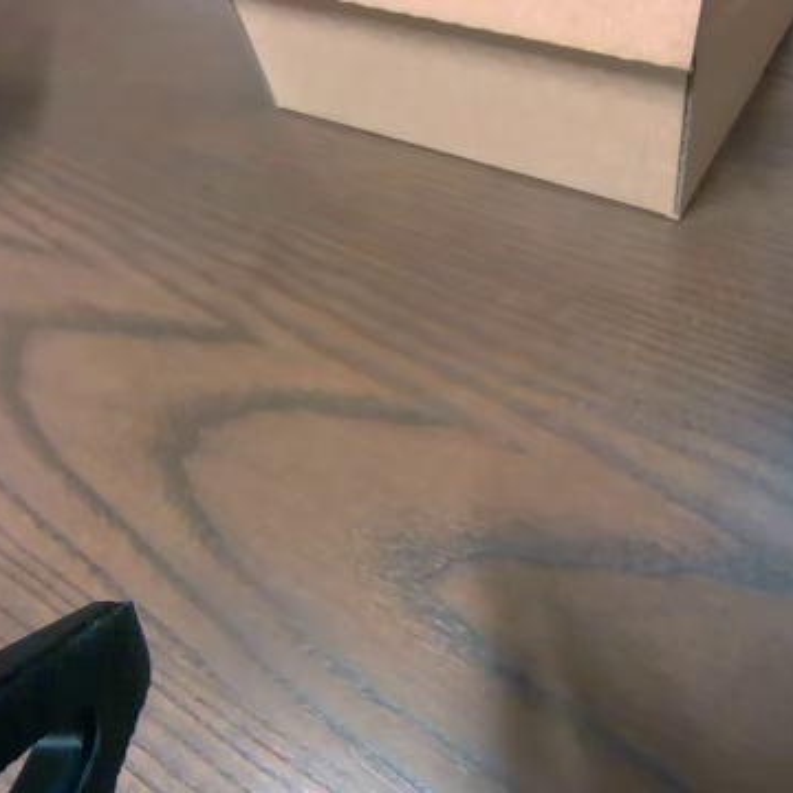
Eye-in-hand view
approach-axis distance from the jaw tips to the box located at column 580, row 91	17.5 cm
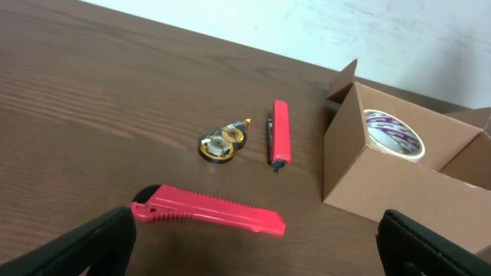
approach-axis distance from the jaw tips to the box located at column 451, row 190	12.7 cm
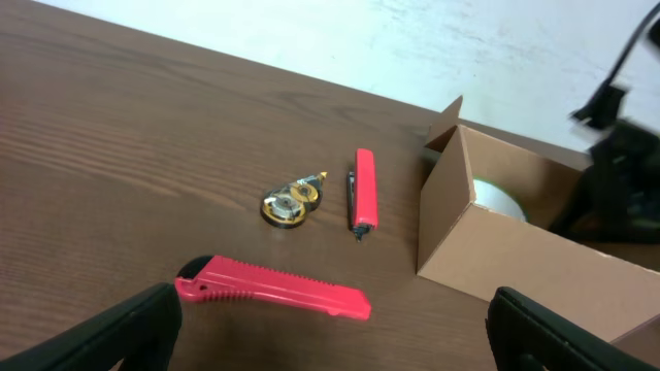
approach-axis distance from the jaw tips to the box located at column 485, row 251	15.2 cm
